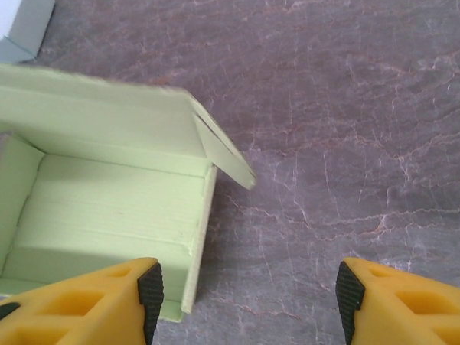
The paper box at (109, 163) sits 20 cm from the gripper's fingertips.
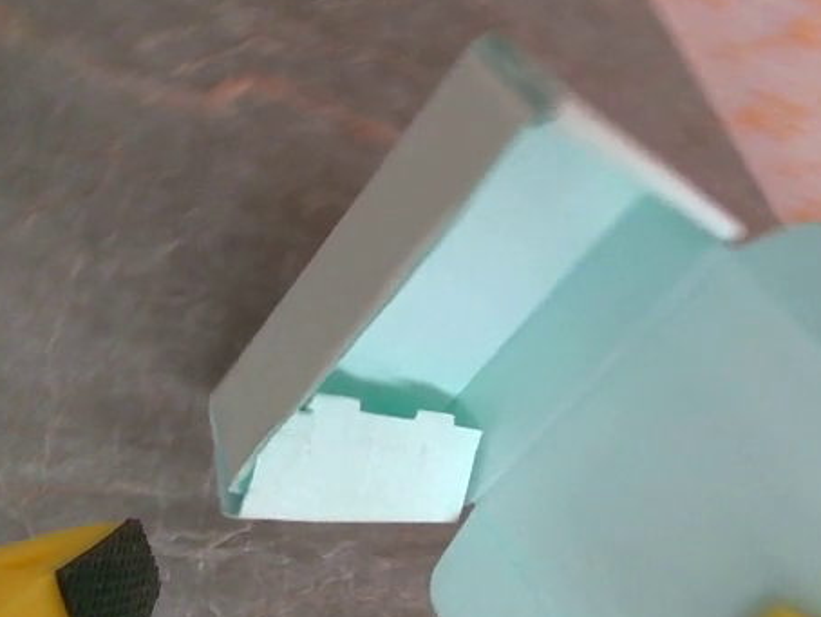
The pale teal paper box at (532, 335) sits 18 cm from the gripper's fingertips.
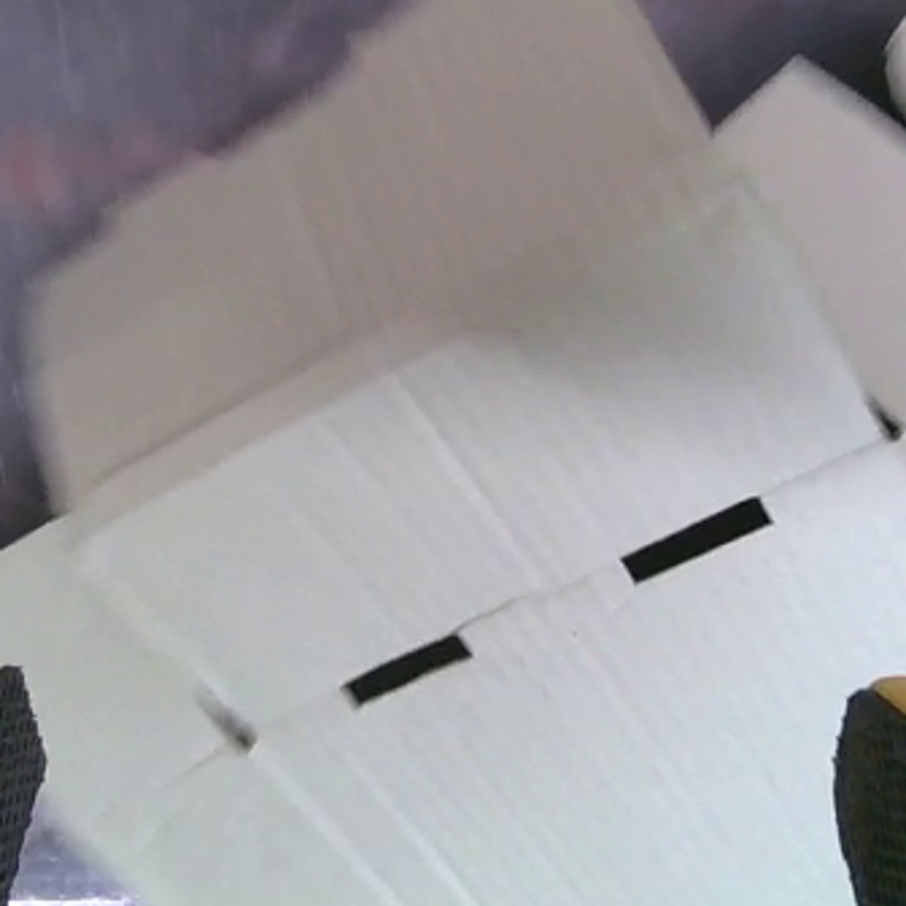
The paper box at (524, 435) sits 4 cm from the gripper's fingertips.
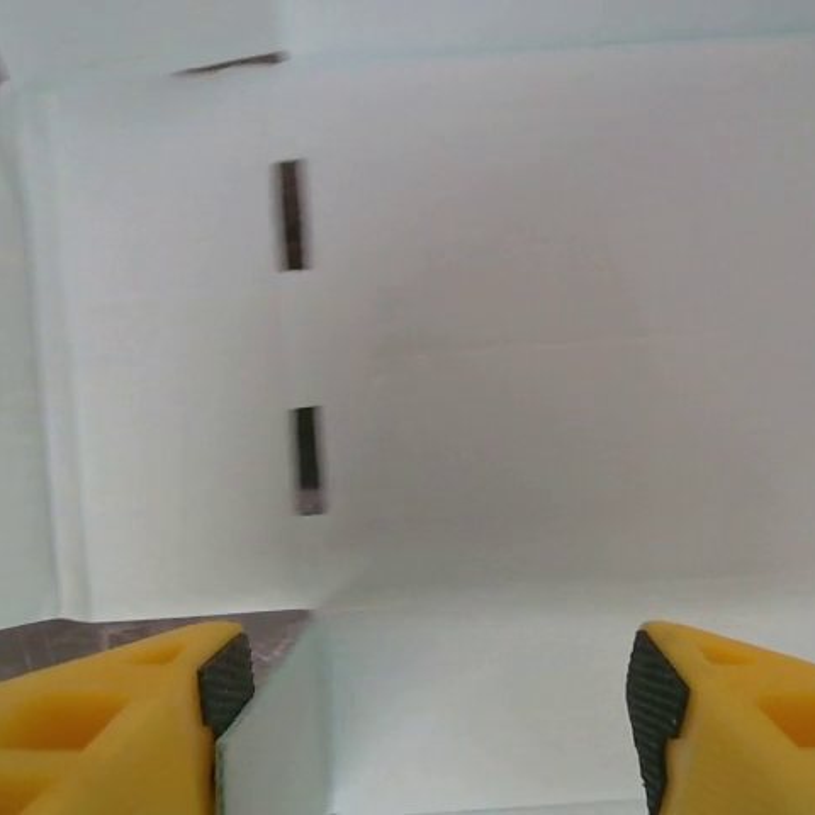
The box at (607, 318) sits 8 cm from the gripper's fingertips.
